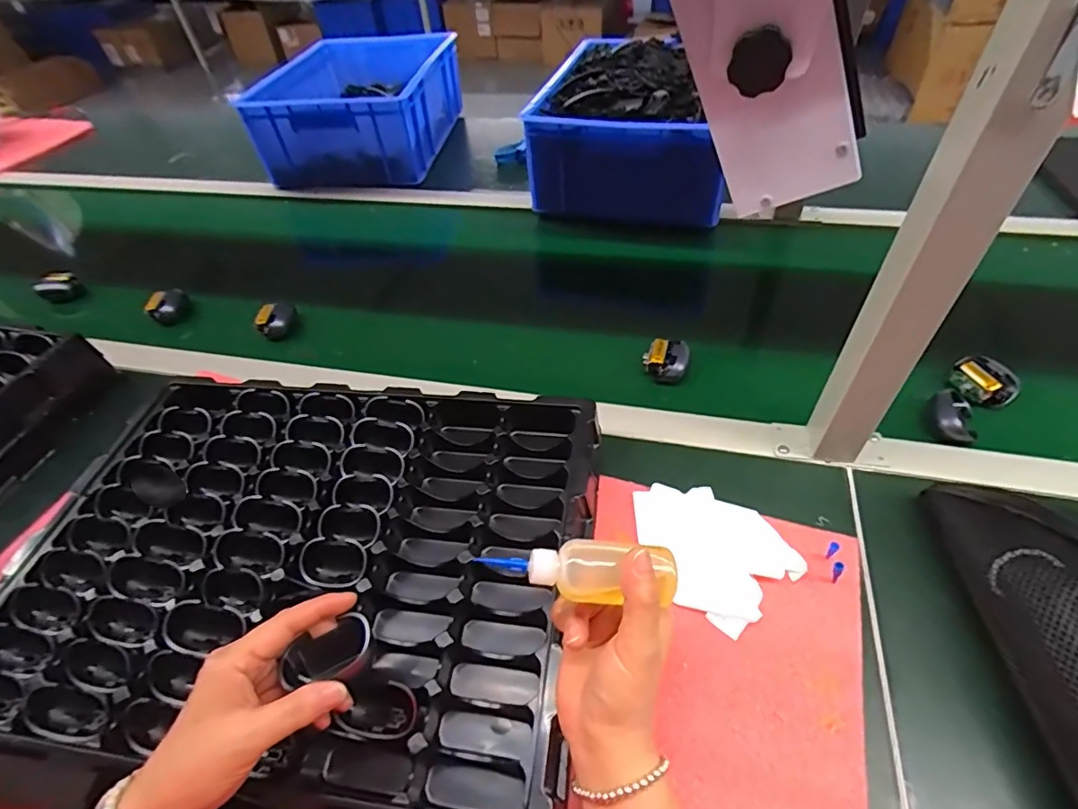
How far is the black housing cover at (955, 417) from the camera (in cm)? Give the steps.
Endpoints: (951, 389), (951, 444)
Real size: about 5.3 cm
Size in the image = 444 - 389 = 55 px
Focal length: about 530 px
Distance from the camera = focal length * real size / size in the image = 530 * 5.3 / 55 = 51.1 cm
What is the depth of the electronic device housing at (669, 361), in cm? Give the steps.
Endpoints: (642, 361), (689, 361)
Real size: about 5.2 cm
Size in the image = 689 - 642 = 47 px
Distance from the camera = focal length * real size / size in the image = 530 * 5.2 / 47 = 58.6 cm
